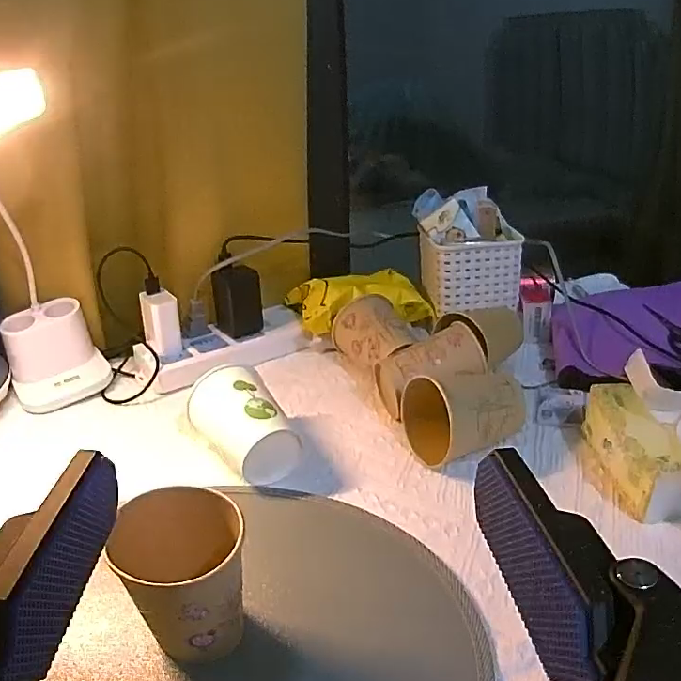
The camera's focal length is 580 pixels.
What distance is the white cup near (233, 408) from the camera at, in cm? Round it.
It's 41 cm away.
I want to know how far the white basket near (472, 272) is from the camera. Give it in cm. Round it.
It's about 56 cm away.
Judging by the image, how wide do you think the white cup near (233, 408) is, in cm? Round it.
Approximately 6 cm.
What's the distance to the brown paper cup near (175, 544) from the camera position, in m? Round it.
The brown paper cup near (175, 544) sits about 0.29 m away.
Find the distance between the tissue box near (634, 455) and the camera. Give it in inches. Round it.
Maybe 13 in.
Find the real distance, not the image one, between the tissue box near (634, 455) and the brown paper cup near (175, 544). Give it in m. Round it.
Estimated: 0.30 m.
